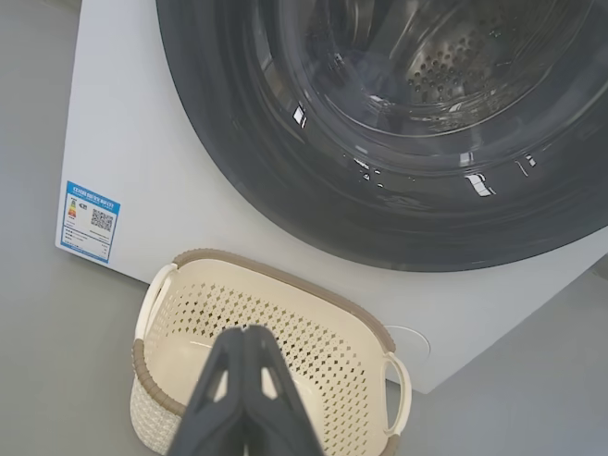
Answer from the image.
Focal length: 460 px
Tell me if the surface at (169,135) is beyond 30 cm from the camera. Yes.
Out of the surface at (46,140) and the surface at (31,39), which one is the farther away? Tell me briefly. The more distant is the surface at (31,39).
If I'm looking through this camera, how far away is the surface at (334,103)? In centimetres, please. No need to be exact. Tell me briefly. It's 45 cm away.
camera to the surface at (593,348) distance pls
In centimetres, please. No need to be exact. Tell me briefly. 107 cm or so.
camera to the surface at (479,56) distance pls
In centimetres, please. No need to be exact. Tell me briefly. 43 cm.
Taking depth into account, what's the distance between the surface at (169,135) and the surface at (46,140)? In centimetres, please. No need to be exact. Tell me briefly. Around 40 cm, point to point.
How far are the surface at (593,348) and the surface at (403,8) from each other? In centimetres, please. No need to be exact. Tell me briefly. Best guess: 97 cm.
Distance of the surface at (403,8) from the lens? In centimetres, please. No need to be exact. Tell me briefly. That's 42 cm.
